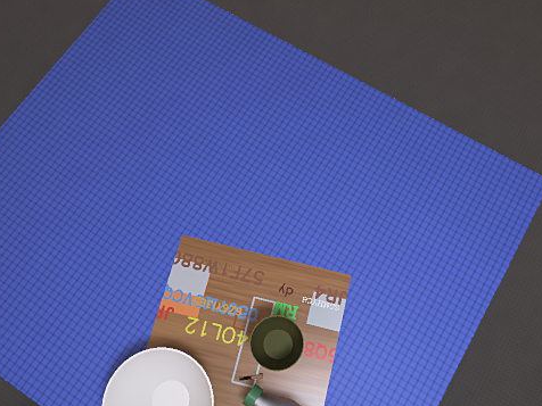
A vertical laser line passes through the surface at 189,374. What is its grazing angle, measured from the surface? 38 deg
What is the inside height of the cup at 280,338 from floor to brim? 0.076 m
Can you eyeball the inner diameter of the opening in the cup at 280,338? 0.065 m
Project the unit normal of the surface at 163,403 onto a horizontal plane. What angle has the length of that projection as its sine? 0 deg
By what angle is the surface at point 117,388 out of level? 62 deg
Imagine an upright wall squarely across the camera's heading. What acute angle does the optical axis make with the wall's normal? 70 deg
